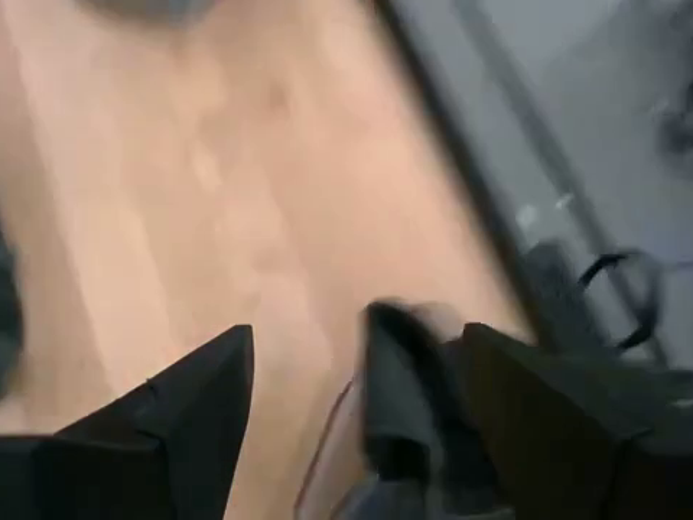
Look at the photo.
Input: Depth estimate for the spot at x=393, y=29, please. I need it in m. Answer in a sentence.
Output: That's 0.43 m.
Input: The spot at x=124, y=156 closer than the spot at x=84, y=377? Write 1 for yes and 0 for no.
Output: 0
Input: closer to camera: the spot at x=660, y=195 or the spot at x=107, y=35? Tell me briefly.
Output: The spot at x=107, y=35, by the look of it.
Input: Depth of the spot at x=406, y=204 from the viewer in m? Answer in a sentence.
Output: I'd say 0.38 m.
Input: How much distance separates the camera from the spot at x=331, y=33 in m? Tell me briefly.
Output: Close to 0.42 m.
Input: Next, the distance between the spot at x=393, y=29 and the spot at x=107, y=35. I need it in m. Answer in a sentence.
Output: They're about 0.24 m apart.
